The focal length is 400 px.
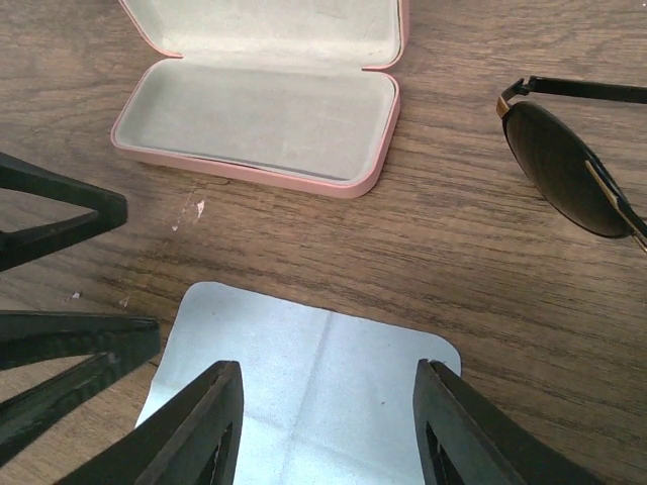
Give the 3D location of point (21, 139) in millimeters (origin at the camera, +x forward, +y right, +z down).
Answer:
(281, -216, -74)

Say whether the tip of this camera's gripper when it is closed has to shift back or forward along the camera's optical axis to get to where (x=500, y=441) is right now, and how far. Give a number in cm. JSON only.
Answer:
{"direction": "back", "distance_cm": 3.6}

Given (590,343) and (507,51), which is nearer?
(590,343)

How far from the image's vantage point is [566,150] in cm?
12.6

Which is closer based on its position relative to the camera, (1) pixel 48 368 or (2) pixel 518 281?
(2) pixel 518 281

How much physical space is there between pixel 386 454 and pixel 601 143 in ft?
0.536

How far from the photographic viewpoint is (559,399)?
0.145 m

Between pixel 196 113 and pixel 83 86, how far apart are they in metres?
0.113

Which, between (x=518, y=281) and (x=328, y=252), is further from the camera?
(x=328, y=252)

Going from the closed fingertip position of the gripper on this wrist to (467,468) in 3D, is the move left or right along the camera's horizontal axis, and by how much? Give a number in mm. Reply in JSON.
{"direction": "right", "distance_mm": 21}

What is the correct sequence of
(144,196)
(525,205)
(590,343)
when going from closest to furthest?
1. (590,343)
2. (525,205)
3. (144,196)

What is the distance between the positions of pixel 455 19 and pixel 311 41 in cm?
8.4

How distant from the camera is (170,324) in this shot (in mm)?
197

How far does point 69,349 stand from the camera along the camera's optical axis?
117 mm

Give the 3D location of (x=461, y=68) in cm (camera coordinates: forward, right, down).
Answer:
(20.8, 7.4, -9.3)

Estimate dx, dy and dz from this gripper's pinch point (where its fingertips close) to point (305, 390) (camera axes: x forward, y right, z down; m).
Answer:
(0.074, -0.008, 0.029)

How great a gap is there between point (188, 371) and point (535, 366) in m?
0.150

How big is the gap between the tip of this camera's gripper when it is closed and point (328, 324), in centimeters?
8.2

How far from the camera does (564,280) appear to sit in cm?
15.9

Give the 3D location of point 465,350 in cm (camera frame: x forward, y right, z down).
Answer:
(15.9, 5.8, 4.4)

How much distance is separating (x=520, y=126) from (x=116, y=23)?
1.012 ft

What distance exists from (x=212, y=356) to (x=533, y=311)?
14.2 cm

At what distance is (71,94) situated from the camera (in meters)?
0.285

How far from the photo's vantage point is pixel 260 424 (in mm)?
169

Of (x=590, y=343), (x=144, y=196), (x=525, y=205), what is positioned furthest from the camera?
(x=144, y=196)

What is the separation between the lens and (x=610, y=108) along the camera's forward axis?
180mm

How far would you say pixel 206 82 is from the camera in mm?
245
